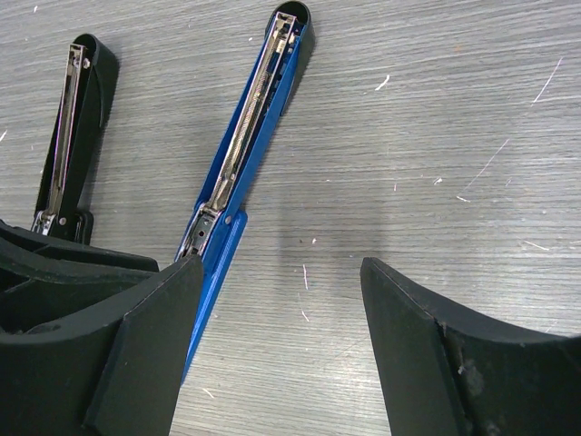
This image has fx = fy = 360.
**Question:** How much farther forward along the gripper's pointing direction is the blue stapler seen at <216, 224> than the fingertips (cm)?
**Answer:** That'd be 6.6 centimeters.

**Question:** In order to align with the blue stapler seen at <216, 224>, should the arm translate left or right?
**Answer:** Left, no doubt.

